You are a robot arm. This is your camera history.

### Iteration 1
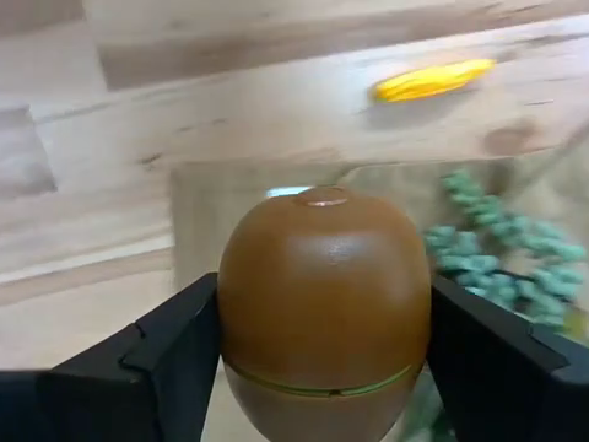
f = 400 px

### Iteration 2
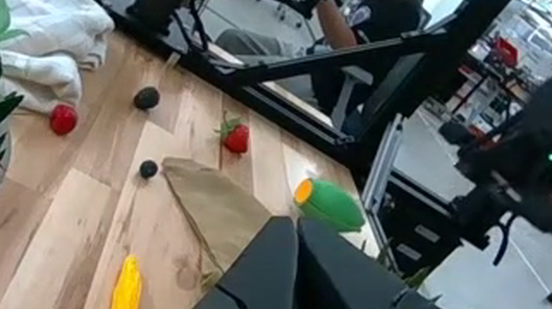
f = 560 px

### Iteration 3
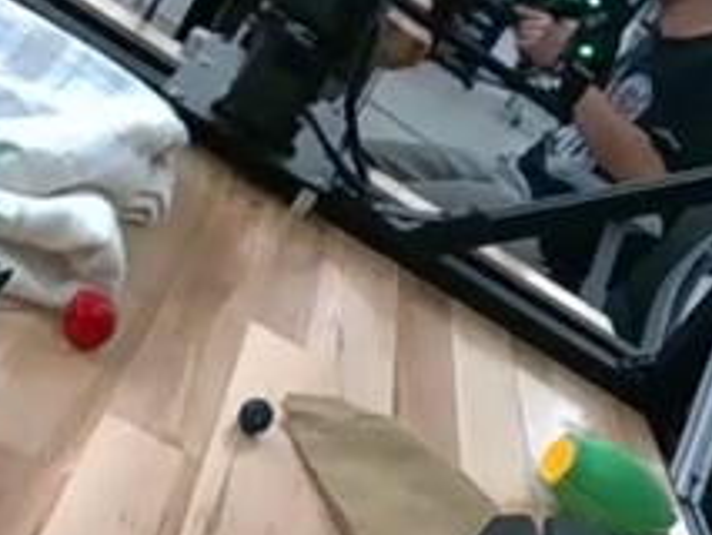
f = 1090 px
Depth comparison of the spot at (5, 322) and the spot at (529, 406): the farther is the spot at (529, 406).
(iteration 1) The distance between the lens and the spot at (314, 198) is 9.5 centimeters.
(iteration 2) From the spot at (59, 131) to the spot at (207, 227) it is 14.6 centimeters.
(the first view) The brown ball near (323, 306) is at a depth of 8.0 centimeters.
